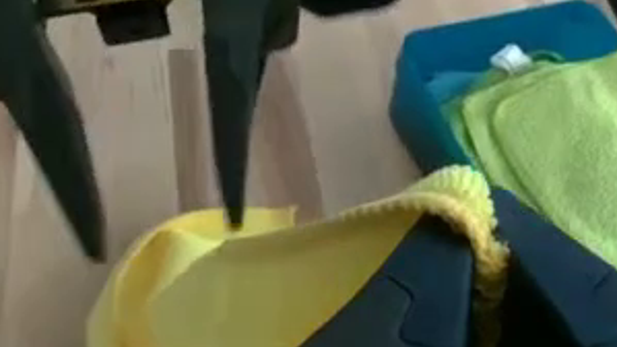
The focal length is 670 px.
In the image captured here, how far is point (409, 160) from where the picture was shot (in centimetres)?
46.4

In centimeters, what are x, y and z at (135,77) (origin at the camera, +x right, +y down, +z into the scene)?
(-11.1, -6.4, 45.8)

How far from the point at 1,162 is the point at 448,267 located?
0.387 m

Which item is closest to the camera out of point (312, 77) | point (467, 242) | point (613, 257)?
point (467, 242)

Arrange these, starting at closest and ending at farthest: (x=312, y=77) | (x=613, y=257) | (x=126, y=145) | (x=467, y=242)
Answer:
1. (x=467, y=242)
2. (x=613, y=257)
3. (x=126, y=145)
4. (x=312, y=77)

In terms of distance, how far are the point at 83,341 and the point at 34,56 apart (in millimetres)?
232

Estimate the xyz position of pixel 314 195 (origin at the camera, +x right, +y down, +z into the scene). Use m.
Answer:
(0.006, 0.013, 0.439)

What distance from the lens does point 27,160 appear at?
0.417m

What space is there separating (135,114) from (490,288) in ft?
1.262

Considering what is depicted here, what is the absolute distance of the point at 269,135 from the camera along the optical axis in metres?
0.455

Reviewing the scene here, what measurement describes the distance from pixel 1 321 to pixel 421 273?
345mm

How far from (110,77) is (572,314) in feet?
1.397

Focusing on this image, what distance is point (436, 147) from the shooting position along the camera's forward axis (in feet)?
1.397

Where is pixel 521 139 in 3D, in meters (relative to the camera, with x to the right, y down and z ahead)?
(0.134, -0.021, 0.407)

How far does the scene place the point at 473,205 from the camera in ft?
0.307

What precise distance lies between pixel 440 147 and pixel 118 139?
19.9 cm

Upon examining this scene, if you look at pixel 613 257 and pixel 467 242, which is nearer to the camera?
pixel 467 242

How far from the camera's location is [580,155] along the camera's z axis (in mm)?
404

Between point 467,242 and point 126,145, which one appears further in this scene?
point 126,145

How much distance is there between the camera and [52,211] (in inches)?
15.90

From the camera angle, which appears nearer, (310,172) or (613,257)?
(613,257)

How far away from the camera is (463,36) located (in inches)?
17.68

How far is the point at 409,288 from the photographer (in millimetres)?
71
